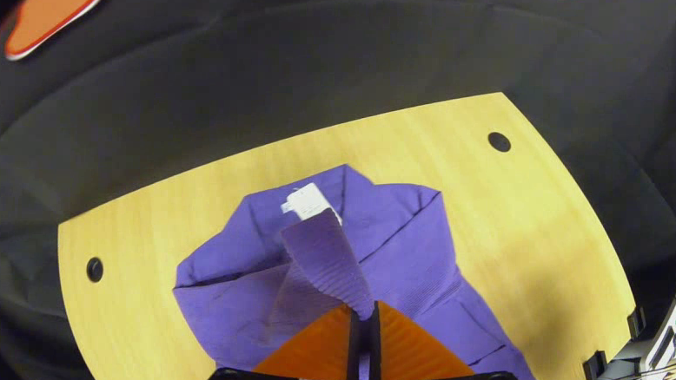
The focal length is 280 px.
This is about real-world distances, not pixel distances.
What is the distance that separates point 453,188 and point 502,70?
1.066 feet

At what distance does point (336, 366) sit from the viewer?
3.13 inches

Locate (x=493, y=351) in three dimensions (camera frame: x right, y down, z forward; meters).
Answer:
(0.237, 0.289, 0.315)

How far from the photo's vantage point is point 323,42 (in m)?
0.298

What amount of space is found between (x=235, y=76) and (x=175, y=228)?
32.3 centimetres

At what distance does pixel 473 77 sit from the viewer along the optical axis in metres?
0.490

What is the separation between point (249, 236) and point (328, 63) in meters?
0.318

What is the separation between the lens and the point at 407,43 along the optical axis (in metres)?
0.331

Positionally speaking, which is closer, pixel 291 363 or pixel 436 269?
pixel 291 363

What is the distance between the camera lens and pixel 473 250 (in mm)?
414

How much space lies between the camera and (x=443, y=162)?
0.507 metres

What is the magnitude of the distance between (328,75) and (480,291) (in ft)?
1.450

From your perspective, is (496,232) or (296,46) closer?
(296,46)

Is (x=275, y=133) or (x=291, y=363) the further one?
(x=275, y=133)

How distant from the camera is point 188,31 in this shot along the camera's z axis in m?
0.203

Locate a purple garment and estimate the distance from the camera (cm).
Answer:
(414, 251), 40.5 cm

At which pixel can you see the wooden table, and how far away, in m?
[553,225], 0.432 m

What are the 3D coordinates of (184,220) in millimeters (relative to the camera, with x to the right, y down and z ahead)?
(-282, 61, 452)

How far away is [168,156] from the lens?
0.413 metres
